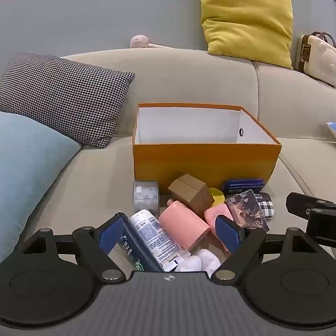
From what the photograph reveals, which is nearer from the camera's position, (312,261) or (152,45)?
(312,261)

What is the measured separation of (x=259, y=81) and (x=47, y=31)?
0.863 m

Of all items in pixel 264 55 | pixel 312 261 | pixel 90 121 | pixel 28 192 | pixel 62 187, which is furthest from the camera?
pixel 264 55

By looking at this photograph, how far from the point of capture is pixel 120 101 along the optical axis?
19.61 inches

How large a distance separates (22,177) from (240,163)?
15.82 inches

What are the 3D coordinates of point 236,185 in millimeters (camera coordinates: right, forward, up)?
(133, 352, -33)

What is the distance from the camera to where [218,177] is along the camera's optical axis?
1.156 ft

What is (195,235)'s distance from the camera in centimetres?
25.5

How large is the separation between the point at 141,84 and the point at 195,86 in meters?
0.171

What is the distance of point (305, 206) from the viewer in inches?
4.03

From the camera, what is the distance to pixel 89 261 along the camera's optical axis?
6.5cm

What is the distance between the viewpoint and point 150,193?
0.313 m

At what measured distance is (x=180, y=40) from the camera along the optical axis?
0.617m

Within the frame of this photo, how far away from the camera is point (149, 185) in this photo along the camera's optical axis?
0.326 meters

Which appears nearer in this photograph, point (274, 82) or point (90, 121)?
point (90, 121)

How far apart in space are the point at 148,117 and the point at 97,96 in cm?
15.1

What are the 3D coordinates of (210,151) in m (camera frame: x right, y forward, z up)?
(0.071, 0.315, 0.028)
